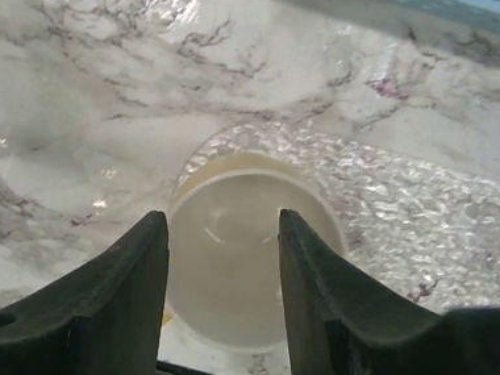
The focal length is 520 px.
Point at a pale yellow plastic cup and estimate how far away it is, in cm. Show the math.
Location: (223, 288)
Edges: (188, 329), (294, 170)
Size in the image = √((294 − 188)² + (329 − 170)²) = 191 px
Physical size ≈ 8.1 cm
Distance = focal length × physical size ÷ size in the image = 520 × 8.1 ÷ 191 = 22.1 cm
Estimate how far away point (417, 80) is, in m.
0.31
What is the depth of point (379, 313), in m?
0.07
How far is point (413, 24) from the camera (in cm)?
30.7
